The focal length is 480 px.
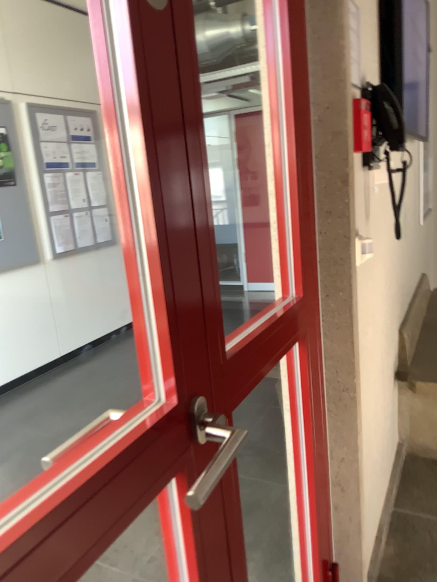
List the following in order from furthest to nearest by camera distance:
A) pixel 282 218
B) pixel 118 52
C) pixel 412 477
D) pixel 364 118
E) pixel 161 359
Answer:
pixel 412 477 → pixel 364 118 → pixel 282 218 → pixel 161 359 → pixel 118 52

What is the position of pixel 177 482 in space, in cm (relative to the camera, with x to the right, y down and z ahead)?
(-6, 27, 67)

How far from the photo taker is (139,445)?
0.57 m

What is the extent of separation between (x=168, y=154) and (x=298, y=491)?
99 cm

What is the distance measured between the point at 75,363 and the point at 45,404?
2.71 ft

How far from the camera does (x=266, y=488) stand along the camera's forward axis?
2.18 m

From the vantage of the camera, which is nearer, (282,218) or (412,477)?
(282,218)

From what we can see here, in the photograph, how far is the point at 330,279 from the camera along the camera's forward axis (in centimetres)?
123

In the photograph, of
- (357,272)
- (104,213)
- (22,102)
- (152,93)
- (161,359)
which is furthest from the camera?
(104,213)

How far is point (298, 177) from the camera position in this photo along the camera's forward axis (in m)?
1.09

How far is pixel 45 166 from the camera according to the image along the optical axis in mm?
3812

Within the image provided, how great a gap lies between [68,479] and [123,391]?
122 inches

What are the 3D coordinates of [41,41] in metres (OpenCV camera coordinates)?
(-1.40, -1.95, 3.78)

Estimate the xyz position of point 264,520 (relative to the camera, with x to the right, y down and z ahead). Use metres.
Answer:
(0.18, 0.95, 1.98)

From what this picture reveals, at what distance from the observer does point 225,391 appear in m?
0.76

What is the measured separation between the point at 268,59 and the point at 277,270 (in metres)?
0.47

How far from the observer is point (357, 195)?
154 centimetres

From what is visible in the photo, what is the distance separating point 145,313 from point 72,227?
3689 mm

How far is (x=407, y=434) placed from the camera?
2.34 metres

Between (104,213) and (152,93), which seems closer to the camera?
(152,93)

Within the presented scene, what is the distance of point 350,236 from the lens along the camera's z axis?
125 centimetres

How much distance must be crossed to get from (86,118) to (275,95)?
3591mm

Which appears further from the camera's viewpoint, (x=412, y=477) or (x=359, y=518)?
(x=412, y=477)
